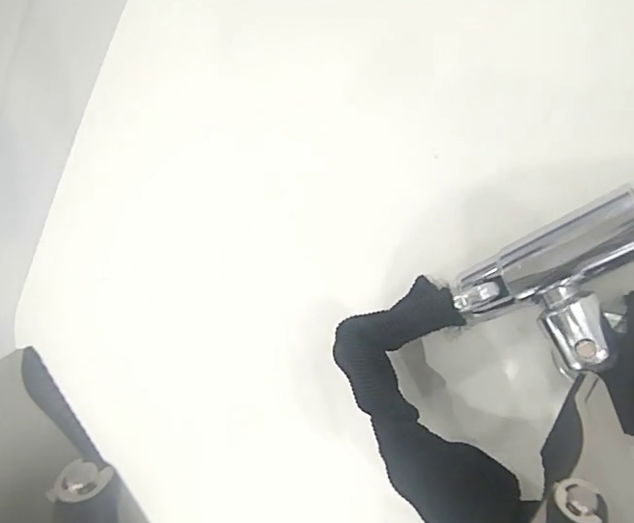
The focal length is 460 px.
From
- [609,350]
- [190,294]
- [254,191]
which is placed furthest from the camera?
[190,294]

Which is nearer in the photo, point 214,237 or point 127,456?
point 214,237

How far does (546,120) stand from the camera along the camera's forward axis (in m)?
0.134

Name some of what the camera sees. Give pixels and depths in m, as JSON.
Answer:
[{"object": "chrome lock cylinder", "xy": [571, 253], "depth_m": 0.118}]

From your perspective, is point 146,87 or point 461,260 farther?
point 146,87

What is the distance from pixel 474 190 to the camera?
0.148m

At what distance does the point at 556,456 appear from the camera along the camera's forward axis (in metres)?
0.096

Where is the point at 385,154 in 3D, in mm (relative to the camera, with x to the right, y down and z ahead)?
(24, -36, 170)

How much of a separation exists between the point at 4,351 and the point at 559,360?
309.0 centimetres

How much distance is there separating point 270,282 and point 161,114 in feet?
0.371

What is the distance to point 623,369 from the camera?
4.34 inches

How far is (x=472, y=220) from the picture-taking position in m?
0.148

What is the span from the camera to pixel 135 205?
28.2cm

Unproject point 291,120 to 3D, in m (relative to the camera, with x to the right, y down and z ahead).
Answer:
(-0.010, -0.055, 0.198)

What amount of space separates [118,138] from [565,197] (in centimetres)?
24.9

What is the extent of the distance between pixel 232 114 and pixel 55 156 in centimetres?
198.1

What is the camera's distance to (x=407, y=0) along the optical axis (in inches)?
6.43

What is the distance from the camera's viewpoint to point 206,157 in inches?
9.28
